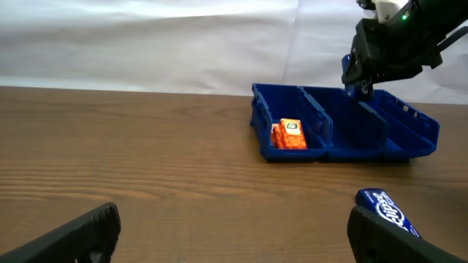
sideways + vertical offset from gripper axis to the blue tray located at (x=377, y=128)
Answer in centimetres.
Go 23.1 cm right and 9.8 cm down.
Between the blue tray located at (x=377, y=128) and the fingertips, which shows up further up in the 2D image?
In the 2D image, the blue tray located at (x=377, y=128) appears further up.
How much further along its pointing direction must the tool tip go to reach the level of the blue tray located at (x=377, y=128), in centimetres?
30.2 cm forward.
